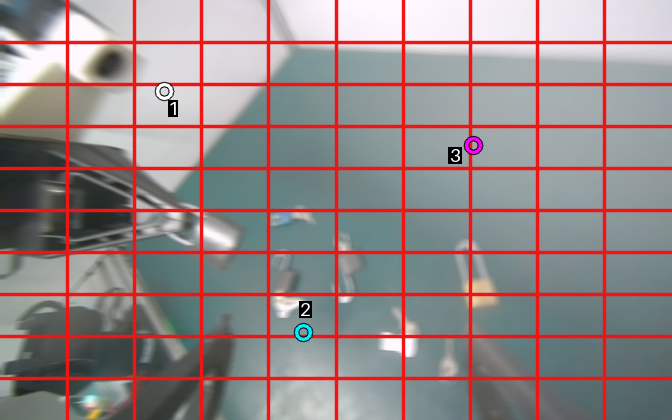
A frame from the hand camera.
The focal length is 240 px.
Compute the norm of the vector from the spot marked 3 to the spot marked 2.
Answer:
373 mm
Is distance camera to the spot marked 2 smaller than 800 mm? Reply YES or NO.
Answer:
YES
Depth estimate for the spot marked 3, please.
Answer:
384 mm
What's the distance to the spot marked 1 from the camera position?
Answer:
567 mm
